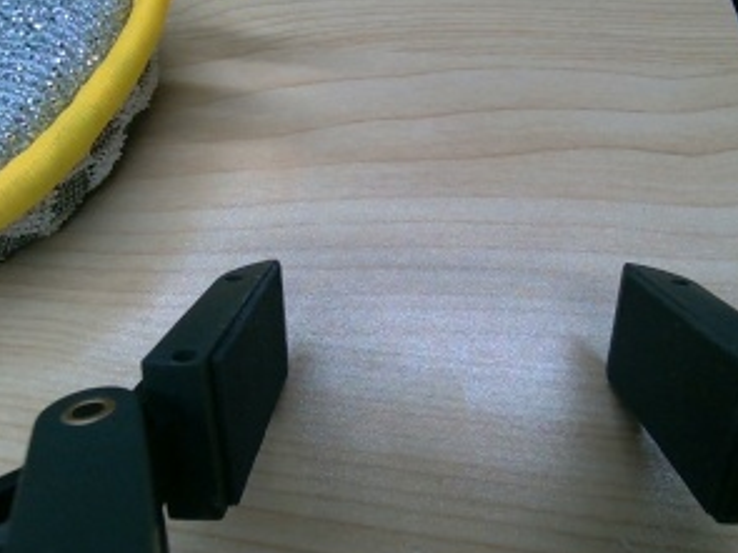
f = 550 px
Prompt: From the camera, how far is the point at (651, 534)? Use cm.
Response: Estimated at 9.1cm.

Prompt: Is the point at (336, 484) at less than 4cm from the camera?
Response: nope

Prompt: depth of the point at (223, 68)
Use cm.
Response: 15.2cm or so.

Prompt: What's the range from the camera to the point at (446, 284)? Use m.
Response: The point at (446, 284) sits about 0.117m away.

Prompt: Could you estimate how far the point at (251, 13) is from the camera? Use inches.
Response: 6.4in, roughly.

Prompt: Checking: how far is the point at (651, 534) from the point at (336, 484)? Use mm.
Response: About 56mm, straight-line.

